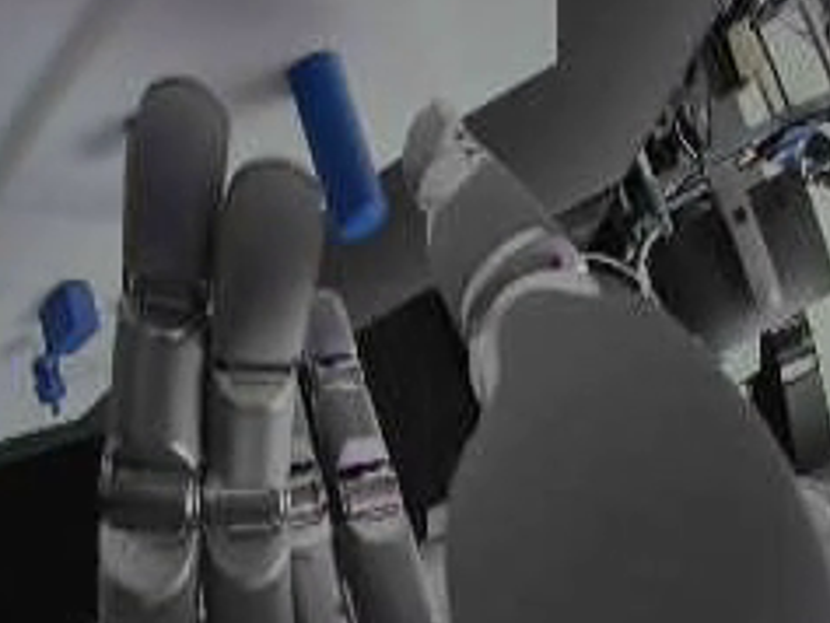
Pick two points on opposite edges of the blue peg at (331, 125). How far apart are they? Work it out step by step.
Actual span: about 4.7 cm
Opposite edges: (310, 53), (364, 238)
Apparent span = sqrt((364 - 310)^2 + (238 - 53)^2) = 193 px
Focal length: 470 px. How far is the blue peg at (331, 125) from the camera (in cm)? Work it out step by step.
Distance = focal length * actual span / apparent span = 470 * 4.7 / 193 = 11.4 cm
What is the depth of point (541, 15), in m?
0.16
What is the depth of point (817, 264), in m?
1.02
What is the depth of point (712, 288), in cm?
112.1
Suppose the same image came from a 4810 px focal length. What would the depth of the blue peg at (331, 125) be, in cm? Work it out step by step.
Distance = focal length * actual span / apparent span = 4810 * 4.7 / 193 = 117.1 cm
